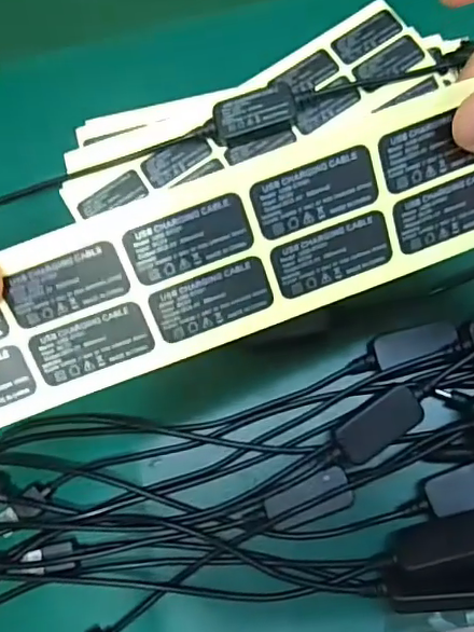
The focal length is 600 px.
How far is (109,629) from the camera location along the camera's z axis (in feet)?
0.931

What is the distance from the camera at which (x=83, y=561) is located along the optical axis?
29.3 centimetres

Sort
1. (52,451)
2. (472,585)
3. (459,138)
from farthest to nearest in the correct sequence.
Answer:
(52,451) → (472,585) → (459,138)

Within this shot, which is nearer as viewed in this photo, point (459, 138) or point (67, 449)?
point (459, 138)

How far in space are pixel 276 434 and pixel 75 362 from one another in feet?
0.448

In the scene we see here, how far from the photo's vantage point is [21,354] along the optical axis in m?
0.191

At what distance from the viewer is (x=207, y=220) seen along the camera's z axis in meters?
0.186

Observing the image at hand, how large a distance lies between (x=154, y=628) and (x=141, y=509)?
6.0 cm

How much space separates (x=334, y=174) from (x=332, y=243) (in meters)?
0.021

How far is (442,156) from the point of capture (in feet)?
0.625

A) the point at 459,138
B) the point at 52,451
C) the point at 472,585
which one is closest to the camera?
the point at 459,138

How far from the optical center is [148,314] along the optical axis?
191mm

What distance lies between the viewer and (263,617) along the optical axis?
291 mm

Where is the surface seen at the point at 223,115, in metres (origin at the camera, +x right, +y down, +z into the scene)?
(-0.007, -0.103, 0.324)

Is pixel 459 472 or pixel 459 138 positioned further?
pixel 459 472

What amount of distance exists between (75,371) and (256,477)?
0.134m

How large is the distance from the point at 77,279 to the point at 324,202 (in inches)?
3.14

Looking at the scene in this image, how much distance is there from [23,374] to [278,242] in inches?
3.60

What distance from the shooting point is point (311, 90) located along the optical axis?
0.330 metres

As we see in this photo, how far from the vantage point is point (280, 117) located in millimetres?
322

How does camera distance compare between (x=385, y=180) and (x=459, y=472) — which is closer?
(x=385, y=180)

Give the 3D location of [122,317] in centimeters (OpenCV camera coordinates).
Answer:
(-3.6, 0.1, 19.2)

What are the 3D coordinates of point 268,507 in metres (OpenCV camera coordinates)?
(0.015, 0.093, 0.285)
